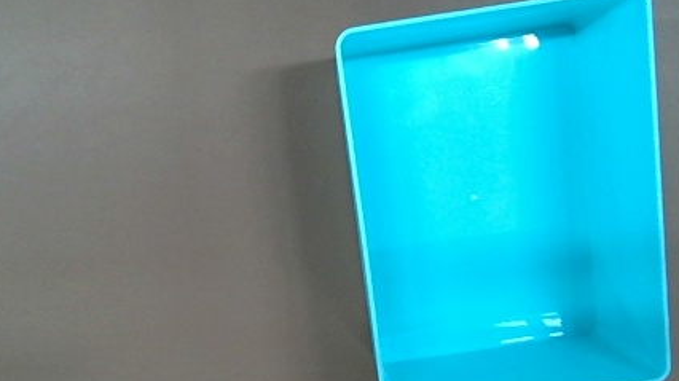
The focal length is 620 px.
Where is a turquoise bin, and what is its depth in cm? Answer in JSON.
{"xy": [501, 125], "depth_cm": 57.6}
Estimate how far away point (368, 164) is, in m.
0.582
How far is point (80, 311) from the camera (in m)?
0.605
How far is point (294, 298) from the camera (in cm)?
60.3
